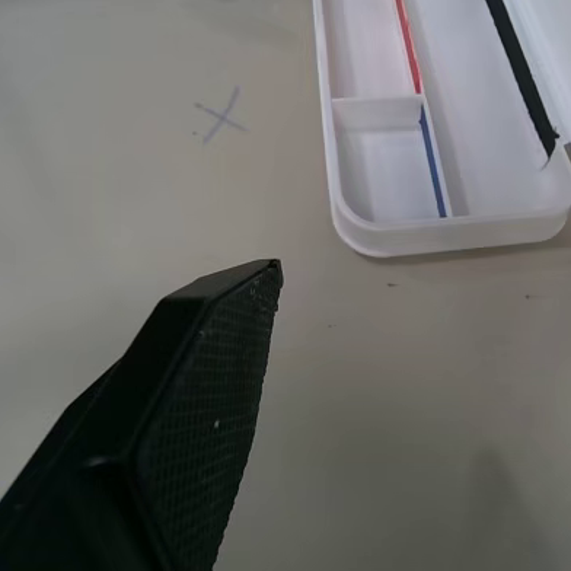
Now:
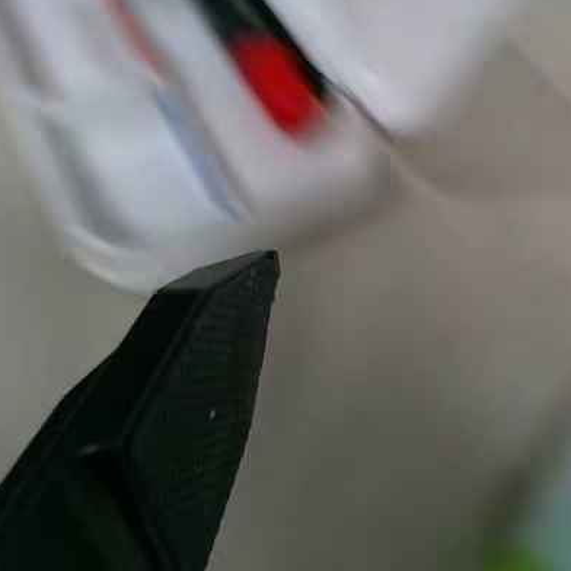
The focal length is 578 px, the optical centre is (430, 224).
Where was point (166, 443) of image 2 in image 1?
on the gripper
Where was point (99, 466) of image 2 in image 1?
on the gripper
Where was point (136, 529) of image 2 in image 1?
on the gripper
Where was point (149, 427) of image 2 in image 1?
on the gripper
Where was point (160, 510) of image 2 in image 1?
on the gripper
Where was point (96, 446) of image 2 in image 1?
on the gripper
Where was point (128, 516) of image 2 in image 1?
on the gripper
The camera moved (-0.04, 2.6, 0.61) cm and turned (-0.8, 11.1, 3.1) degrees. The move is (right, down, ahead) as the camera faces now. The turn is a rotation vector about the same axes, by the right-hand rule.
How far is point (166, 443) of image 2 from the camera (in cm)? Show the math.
In image 1: it moves with the camera, so can't triangulate
Estimated depth ≈ 6.2 cm
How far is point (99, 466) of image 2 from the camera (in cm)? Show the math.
In image 1: it moves with the camera, so can't triangulate
Estimated depth ≈ 5.5 cm
